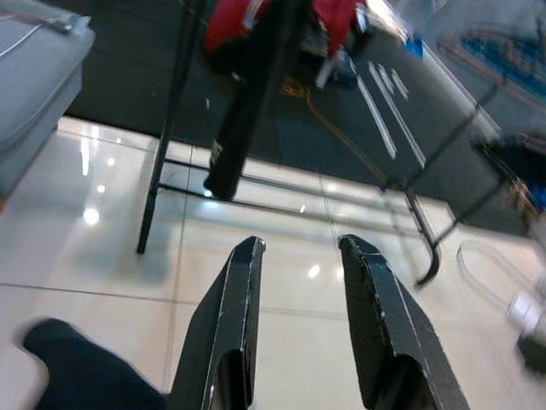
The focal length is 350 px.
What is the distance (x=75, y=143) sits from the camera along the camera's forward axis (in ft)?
3.500

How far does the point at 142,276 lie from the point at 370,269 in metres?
0.897

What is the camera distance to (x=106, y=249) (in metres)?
0.895

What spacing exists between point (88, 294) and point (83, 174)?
0.371 m

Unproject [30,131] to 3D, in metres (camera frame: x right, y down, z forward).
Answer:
(-0.557, -0.160, 0.795)

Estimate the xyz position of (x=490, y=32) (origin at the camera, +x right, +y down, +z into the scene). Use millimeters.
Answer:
(540, -417, 849)

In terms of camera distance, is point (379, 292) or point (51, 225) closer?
point (379, 292)

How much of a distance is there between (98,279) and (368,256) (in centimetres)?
89.6

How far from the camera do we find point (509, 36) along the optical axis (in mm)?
828

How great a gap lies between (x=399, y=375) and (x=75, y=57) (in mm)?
1025

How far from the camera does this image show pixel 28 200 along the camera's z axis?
89.8 cm

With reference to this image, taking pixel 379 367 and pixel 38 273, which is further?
pixel 38 273

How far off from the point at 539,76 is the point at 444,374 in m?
1.029

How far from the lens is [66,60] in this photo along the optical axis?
0.844m

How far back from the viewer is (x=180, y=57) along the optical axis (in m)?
0.716

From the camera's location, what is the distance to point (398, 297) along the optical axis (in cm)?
7.8

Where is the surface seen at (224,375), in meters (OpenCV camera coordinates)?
(-0.009, 0.033, 0.066)

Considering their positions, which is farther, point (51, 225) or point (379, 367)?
point (51, 225)

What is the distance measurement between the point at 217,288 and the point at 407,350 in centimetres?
4.4

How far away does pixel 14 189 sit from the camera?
35.42 inches

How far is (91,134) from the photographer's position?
1119 mm
